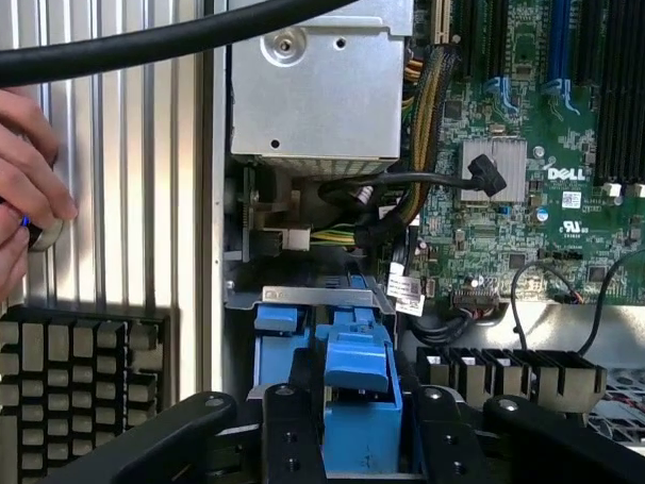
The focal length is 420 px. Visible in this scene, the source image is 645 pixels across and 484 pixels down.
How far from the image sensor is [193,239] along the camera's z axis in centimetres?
32.6

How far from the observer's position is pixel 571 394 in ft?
0.769

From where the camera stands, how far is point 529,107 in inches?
11.66

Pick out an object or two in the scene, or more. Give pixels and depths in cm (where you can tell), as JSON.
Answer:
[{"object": "thick black cable", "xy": [187, 37]}, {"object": "disk", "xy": [47, 237], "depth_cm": 32.1}]

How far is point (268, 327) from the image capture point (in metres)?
0.165

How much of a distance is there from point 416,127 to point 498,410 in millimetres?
154

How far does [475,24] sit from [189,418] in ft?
0.968

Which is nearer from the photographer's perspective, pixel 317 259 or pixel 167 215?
pixel 317 259

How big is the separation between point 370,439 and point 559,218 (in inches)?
10.25

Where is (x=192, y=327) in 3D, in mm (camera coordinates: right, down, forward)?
(-104, 68, 331)

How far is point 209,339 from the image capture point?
1.081ft

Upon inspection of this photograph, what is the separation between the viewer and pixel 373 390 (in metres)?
0.113

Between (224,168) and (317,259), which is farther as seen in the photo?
(317,259)

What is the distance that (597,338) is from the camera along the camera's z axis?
12.66 inches

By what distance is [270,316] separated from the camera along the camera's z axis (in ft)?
0.542

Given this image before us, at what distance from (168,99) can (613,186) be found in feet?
1.061

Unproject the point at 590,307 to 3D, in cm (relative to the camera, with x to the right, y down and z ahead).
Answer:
(20.2, 5.0, 31.6)

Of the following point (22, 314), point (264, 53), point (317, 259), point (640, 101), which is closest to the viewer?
point (264, 53)
